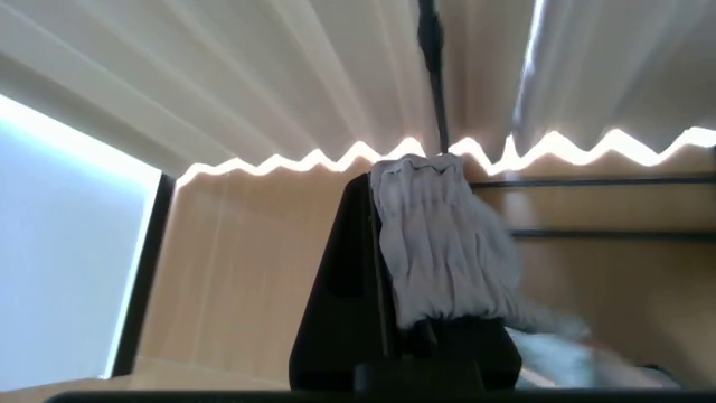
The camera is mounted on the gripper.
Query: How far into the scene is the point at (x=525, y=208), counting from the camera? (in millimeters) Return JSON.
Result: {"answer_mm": 1155}
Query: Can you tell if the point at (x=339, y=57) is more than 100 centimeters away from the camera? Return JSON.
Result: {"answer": false}
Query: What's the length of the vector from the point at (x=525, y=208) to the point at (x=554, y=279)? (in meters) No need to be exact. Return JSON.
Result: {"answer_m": 0.23}
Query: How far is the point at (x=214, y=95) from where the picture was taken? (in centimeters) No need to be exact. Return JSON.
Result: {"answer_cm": 100}
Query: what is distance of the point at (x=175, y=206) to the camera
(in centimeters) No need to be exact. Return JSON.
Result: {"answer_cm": 162}
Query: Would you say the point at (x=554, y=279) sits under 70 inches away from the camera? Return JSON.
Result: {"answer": true}
